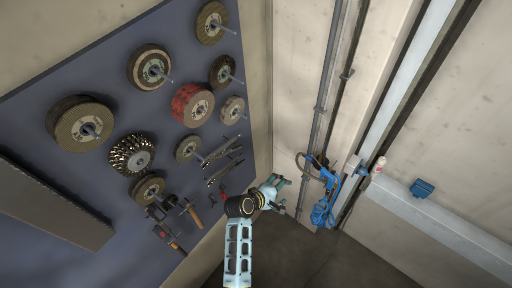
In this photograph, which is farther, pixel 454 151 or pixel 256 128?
pixel 256 128

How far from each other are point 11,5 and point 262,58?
0.856 metres

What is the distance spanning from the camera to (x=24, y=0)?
484mm

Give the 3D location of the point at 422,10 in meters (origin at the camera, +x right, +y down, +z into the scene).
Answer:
(0.517, -0.414, 0.865)

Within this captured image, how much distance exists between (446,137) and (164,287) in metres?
1.644

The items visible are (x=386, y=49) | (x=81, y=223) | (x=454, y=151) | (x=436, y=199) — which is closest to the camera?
(x=81, y=223)

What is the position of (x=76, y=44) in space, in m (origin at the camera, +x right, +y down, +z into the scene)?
(-0.377, -0.209, 0.586)

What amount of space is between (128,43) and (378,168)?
4.016 feet

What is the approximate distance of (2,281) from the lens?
0.715m

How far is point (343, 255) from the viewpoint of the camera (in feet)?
7.495

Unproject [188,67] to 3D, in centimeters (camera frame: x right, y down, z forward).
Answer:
(-20.5, -23.3, 84.8)

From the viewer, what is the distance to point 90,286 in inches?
40.29

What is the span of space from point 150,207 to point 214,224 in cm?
68.9

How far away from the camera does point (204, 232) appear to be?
1.632 metres

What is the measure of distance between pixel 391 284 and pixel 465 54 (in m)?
1.910

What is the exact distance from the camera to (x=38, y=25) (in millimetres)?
517

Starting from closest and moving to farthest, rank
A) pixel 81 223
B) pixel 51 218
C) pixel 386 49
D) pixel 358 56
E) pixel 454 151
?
pixel 51 218, pixel 81 223, pixel 386 49, pixel 358 56, pixel 454 151

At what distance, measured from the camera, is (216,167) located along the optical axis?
133.1 cm

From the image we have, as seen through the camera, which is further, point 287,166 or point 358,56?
point 287,166

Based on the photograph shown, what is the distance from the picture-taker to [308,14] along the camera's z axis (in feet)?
3.079

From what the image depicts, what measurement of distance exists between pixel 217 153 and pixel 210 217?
0.584 m

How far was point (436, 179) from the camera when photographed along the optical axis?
1.302 m

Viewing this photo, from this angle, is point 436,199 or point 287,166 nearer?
point 436,199
